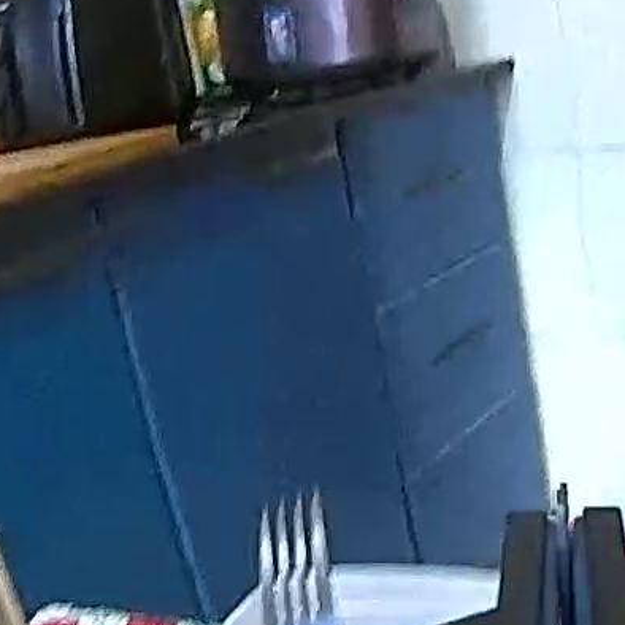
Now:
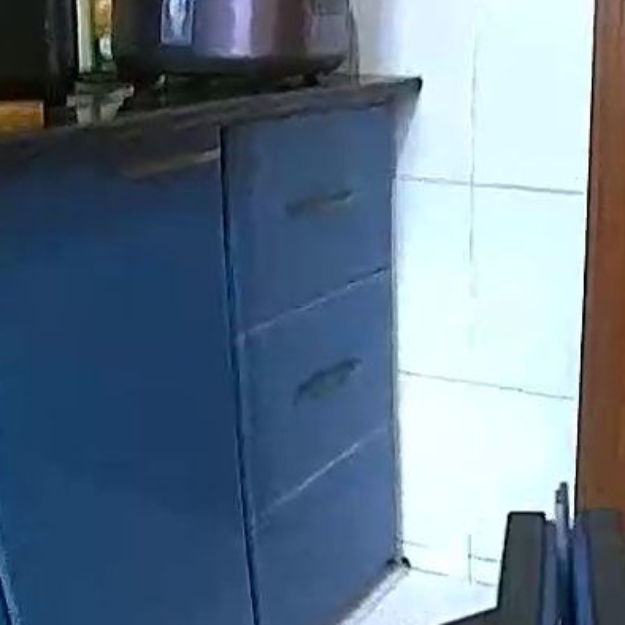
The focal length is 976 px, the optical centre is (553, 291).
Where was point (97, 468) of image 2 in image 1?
[261, 442]
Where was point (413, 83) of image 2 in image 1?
[506, 64]
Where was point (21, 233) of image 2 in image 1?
[170, 241]
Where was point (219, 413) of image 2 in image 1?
[366, 383]
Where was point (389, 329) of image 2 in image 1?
[515, 293]
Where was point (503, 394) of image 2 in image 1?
out of view
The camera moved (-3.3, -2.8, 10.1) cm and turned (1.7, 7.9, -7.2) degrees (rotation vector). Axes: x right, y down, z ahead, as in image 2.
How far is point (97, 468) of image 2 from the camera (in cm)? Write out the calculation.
In image 1: (261, 442)
Lens distortion: too large to triangulate
Depth ≈ 85.8 cm
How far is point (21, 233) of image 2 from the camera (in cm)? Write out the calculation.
In image 1: (170, 241)
Lens distortion: too large to triangulate
Depth ≈ 73.4 cm
